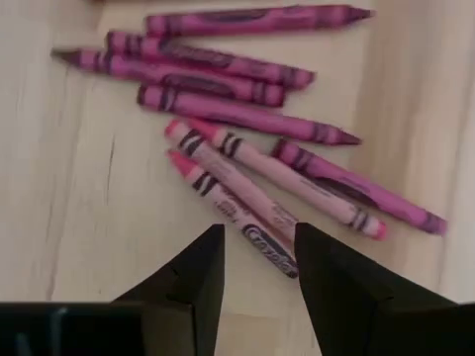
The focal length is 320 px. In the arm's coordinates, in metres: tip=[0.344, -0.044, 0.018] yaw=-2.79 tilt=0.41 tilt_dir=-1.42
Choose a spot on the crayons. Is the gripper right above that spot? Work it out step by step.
Crayons: at (255, 157)
Where the gripper would land: (255, 227)
Gap right in the image ≈ 0.000 m
Gap up in the image ≈ 0.029 m
Image right, in the arm's axes = (cos(yaw), sin(yaw)) = (cos(-2.79), sin(-2.79)) = (-0.939, -0.344)
Image up, in the arm's axes = (-sin(yaw), cos(yaw)) = (0.344, -0.939)
Move = gap right × image right + gap up × image up = 0.000 × (-0.939, -0.344) + 0.029 × (0.344, -0.939) = (0.010, -0.027) m
New position = tip + move = (0.344, -0.044) + (0.010, -0.027) = (0.354, -0.071) m
Length of the move = √(0.010² + (-0.027)²) = 0.029 m
Lined up (within 0.02 m)? 0.029 ≥ 0.02, so no
